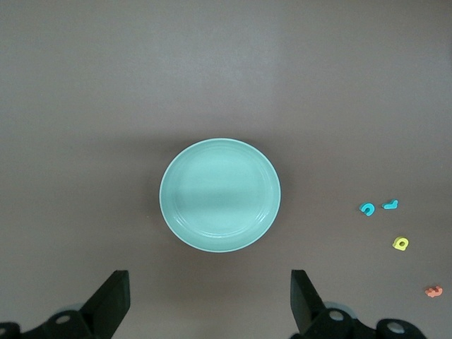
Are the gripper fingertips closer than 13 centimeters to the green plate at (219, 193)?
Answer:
Nope.
